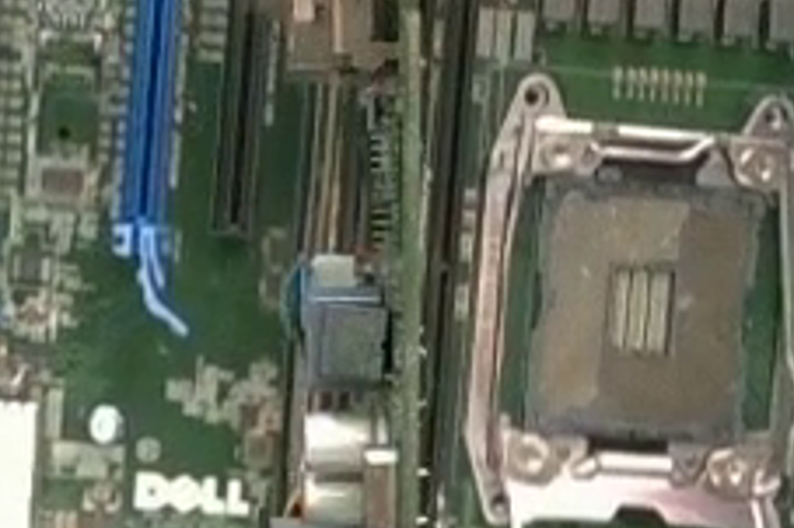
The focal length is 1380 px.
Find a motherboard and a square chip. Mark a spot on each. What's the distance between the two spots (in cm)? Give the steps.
Motherboard: pixel (22, 152), depth ≈ 31.3 cm
Square chip: pixel (634, 361), depth ≈ 31.7 cm
Offset across the image ≈ 14.8 cm
Depth offset = 31.7 − 31.3 = 0.4 cm
Distance = √(offset across the image² + depth offset²) = √(14.8² + 0.4²) = 14.8 cm
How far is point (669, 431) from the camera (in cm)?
31.8
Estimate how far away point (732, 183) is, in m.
0.316
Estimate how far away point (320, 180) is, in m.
0.314
